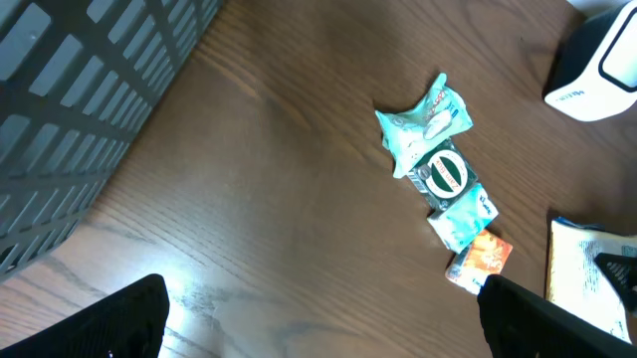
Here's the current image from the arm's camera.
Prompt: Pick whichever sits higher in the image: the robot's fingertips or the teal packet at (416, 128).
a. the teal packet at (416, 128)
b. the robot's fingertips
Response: a

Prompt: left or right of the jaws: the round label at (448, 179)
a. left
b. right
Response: b

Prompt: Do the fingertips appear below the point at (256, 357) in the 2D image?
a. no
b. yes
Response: a

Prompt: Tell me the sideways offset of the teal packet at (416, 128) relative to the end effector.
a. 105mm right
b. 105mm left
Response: a

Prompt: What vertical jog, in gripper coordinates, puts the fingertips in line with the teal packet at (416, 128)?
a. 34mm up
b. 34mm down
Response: b

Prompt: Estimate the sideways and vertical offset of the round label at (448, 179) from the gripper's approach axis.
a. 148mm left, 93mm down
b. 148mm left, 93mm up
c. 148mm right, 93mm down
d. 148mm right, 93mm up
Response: c

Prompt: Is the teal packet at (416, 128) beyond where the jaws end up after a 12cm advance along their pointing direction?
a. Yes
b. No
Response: a

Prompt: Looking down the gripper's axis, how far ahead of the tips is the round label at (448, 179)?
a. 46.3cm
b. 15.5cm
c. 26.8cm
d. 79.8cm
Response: c

